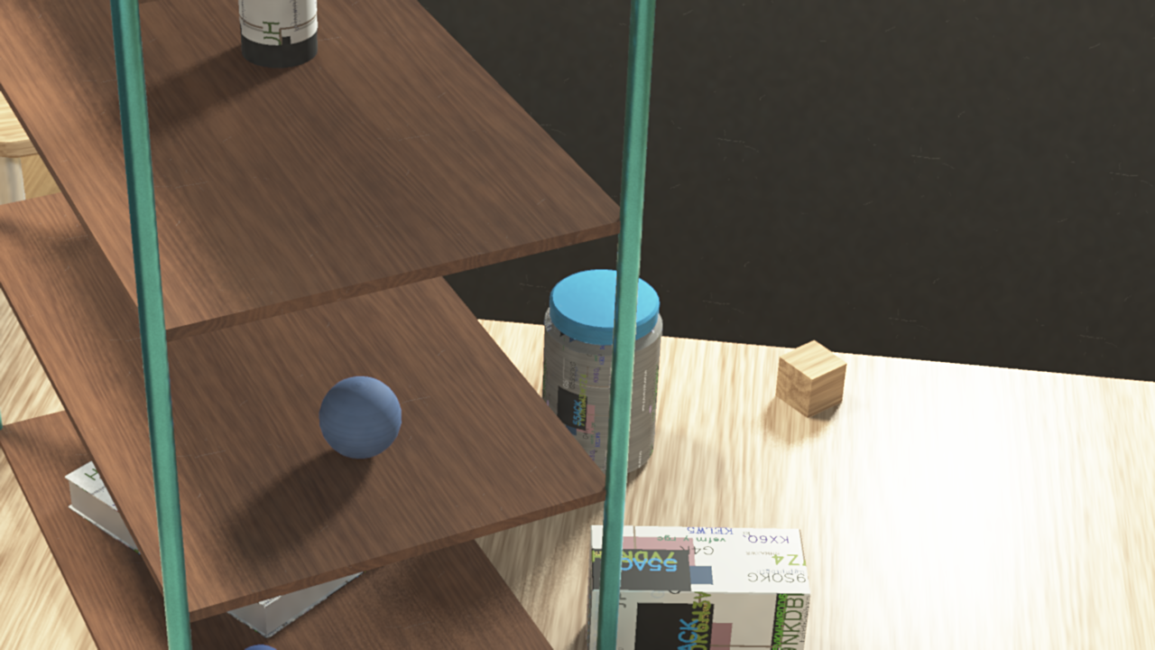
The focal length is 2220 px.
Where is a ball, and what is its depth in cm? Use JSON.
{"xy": [360, 417], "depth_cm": 124.5}
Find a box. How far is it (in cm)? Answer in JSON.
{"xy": [706, 589], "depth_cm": 135.0}
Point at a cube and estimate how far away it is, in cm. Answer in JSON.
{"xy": [810, 379], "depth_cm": 161.8}
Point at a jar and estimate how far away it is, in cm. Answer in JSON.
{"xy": [590, 362], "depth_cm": 150.5}
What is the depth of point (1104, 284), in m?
2.048
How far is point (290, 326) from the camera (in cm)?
138.3
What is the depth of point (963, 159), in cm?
199.2
